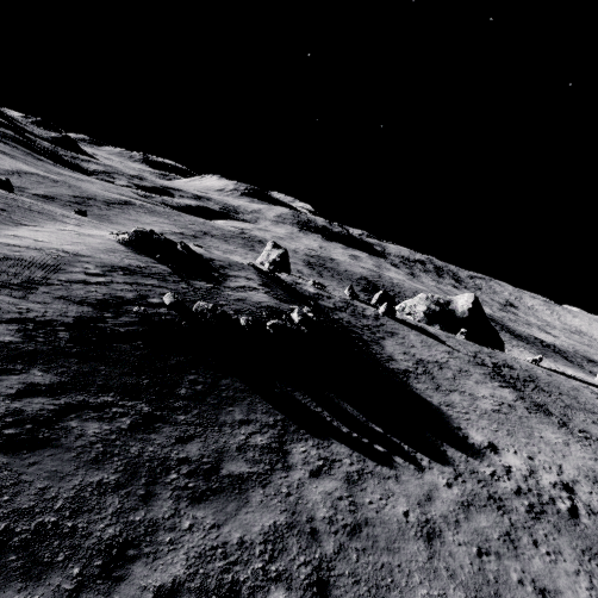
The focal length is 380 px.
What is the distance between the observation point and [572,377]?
53.2m

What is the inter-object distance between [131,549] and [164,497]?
1483mm

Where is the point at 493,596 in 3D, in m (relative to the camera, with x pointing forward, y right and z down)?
(10.19, 4.76, 7.32)

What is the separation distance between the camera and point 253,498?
982 centimetres

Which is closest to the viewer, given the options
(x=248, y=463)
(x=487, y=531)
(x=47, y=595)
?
(x=47, y=595)

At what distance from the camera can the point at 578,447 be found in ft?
77.9

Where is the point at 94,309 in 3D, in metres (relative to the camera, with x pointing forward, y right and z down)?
(14.58, -8.10, 0.38)

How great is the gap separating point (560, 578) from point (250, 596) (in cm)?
976

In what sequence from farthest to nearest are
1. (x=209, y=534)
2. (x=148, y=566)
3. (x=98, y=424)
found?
1. (x=98, y=424)
2. (x=209, y=534)
3. (x=148, y=566)

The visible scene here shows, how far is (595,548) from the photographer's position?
1408 cm

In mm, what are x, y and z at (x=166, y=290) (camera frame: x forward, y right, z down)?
(18356, -6590, -472)

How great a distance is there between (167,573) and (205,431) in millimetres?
4476

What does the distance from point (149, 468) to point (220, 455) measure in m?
2.18

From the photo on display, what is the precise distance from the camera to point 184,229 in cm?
7621

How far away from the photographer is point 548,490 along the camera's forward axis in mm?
17032

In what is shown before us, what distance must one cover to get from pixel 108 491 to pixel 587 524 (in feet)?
56.1

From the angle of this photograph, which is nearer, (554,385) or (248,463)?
(248,463)

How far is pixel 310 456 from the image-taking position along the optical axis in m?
12.6

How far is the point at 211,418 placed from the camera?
12.2 metres

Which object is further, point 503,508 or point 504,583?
point 503,508

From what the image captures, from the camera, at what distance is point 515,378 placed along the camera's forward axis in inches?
1375

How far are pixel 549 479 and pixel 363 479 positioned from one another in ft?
35.2

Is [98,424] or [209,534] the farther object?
[98,424]
